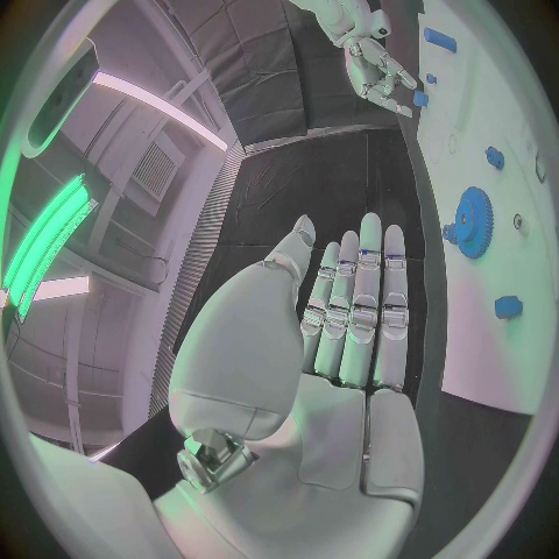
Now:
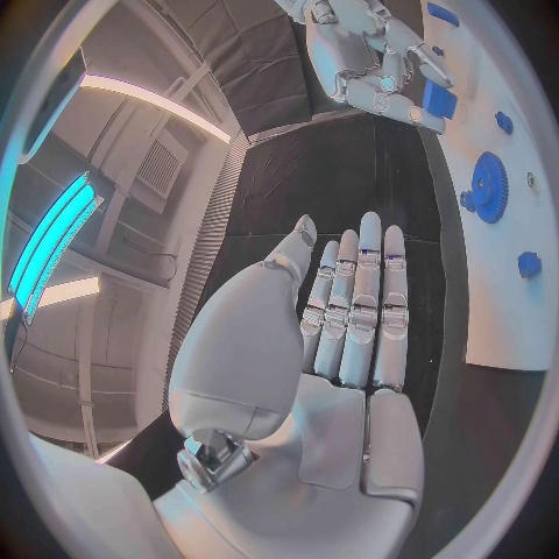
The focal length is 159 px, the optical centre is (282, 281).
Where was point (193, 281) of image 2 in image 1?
[183, 287]
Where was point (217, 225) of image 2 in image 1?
[209, 232]
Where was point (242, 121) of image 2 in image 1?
[239, 131]
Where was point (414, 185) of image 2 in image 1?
[404, 204]
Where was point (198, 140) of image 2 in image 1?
[195, 145]
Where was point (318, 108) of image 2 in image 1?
[314, 124]
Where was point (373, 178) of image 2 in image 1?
[364, 196]
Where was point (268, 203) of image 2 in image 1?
[261, 214]
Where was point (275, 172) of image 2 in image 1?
[269, 184]
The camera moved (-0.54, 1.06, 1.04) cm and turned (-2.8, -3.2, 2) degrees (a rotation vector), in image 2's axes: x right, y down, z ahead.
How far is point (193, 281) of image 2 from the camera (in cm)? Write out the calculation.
In image 1: (183, 287)
Lens distortion: too large to triangulate
Depth ≈ 145.3 cm
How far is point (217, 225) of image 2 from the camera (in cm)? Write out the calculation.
In image 1: (209, 232)
Lens distortion: too large to triangulate
Depth ≈ 141.4 cm
